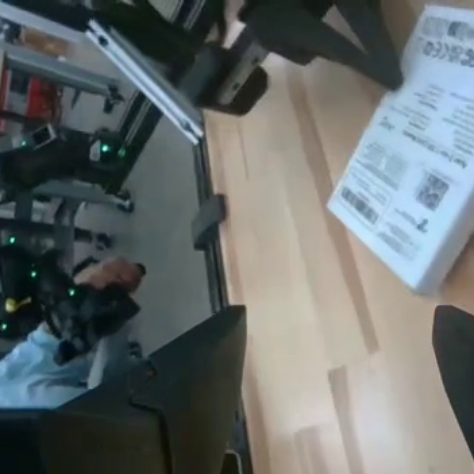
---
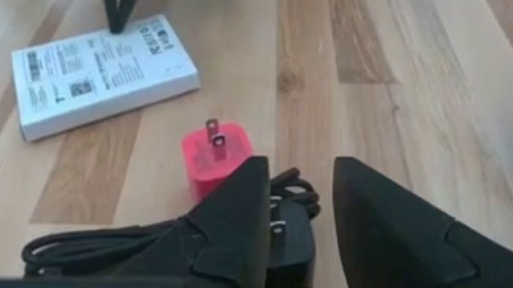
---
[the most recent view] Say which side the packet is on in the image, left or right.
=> Left.
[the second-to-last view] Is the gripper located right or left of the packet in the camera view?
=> Left.
